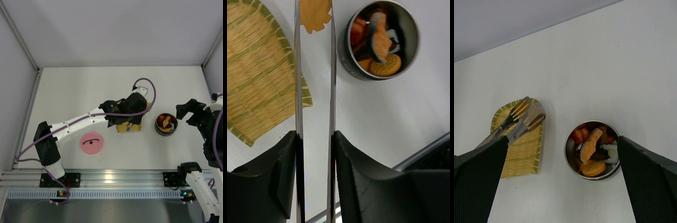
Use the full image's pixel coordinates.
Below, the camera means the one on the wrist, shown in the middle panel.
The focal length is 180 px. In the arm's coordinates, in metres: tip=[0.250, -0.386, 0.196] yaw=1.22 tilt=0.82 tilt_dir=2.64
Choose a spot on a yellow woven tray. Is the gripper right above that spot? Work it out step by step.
Yellow woven tray: pixel (232, 60)
Going straight down, the gripper lands at: (299, 116)
Error right in the image ≈ -0.111 m
Error up in the image ≈ 0.095 m
Image right, in the arm's axes = (cos(yaw), sin(yaw)) = (cos(1.22), sin(1.22)) = (0.344, 0.939)
Image up, in the arm's axes = (-sin(yaw), cos(yaw)) = (-0.939, 0.344)
Move = error right * image right + error up * image up = -0.111 * (0.344, 0.939) + 0.095 * (-0.939, 0.344) = (-0.127, -0.072) m
Target = tip + move = (0.250, -0.386) + (-0.127, -0.072) = (0.123, -0.458) m
Length of the move = sqrt((-0.127)^2 + (-0.072)^2) = 0.146 m
Lined up (within 0.02 m)? 0.146 >= 0.02, so no
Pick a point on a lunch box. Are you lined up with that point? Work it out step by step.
Lunch box: pixel (380, 39)
Going straight down, the gripper lands at: (299, 116)
Error right in the image ≈ 0.119 m
Error up in the image ≈ 0.119 m
Image right, in the arm's axes = (cos(yaw), sin(yaw)) = (cos(1.22), sin(1.22)) = (0.344, 0.939)
Image up, in the arm's axes = (-sin(yaw), cos(yaw)) = (-0.939, 0.344)
Move = error right * image right + error up * image up = 0.119 * (0.344, 0.939) + 0.119 * (-0.939, 0.344) = (-0.071, 0.153) m
Target = tip + move = (0.250, -0.386) + (-0.071, 0.153) = (0.179, -0.233) m
Length of the move = sqrt((-0.071)^2 + 0.153^2) = 0.169 m
Lined up (within 0.02 m)? 0.169 >= 0.02, so no
